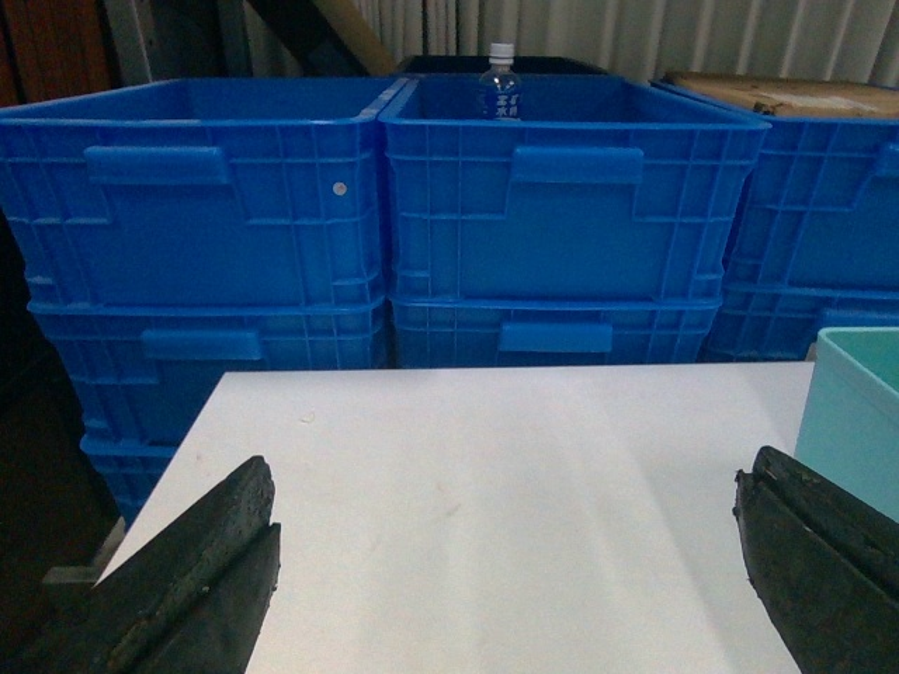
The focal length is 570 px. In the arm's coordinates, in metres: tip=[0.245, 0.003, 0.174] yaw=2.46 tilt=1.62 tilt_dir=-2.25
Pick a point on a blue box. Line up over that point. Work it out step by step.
Blue box: pixel (857, 407)
Spot straight below the gripper: below the picture
Gap right in the picture ≈ 0.222 m
Gap up in the picture ≈ 0.196 m
Picture right, in the arm's axes = (cos(yaw), sin(yaw)) = (cos(2.46), sin(2.46)) = (-0.777, 0.630)
Picture up, in the arm's axes = (-sin(yaw), cos(yaw)) = (-0.630, -0.777)
Move = gap right * picture right + gap up * picture up = 0.222 * (-0.777, 0.630) + 0.196 * (-0.630, -0.777) = (-0.296, -0.012) m
Goal = tip + move = (0.245, 0.003) + (-0.296, -0.012) = (-0.051, -0.009) m
Distance to move = sqrt((-0.296)^2 + (-0.012)^2) = 0.296 m
Lined up already (within 0.02 m)? 0.296 >= 0.02, so no
